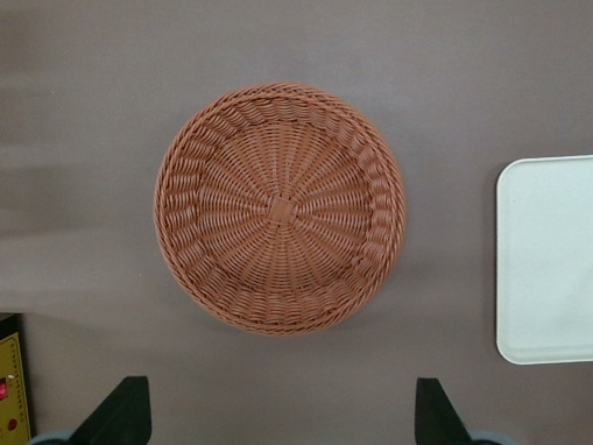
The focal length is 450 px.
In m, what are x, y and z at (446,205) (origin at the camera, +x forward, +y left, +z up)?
(0.561, -0.190, 0.021)

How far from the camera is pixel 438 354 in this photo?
585 millimetres

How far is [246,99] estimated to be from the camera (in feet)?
1.677

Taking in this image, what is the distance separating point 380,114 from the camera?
55.3cm

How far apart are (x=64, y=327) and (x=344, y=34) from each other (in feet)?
1.743

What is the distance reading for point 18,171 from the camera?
60.4 cm

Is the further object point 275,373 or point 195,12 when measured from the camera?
point 275,373

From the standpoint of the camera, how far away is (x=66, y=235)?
23.97 inches

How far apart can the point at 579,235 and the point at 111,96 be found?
61.4cm

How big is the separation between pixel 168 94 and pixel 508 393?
589mm

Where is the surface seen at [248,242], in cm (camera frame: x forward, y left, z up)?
(57.3, 5.9, -2.6)

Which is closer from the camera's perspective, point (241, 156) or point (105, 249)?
point (241, 156)

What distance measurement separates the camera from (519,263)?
56.0 cm

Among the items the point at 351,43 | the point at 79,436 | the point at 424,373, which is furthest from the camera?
the point at 424,373

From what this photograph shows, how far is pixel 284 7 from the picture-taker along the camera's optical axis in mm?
549

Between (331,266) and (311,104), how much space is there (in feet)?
0.647

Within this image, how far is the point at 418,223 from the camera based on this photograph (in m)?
0.566

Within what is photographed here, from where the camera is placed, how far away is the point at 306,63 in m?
0.554

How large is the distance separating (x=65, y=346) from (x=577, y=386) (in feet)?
2.281

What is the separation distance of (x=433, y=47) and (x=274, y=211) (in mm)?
275

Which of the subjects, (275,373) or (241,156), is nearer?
(241,156)

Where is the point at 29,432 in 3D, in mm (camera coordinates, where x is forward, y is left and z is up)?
(628, 366, -290)

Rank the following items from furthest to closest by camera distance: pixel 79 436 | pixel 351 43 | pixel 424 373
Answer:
pixel 424 373 > pixel 351 43 > pixel 79 436
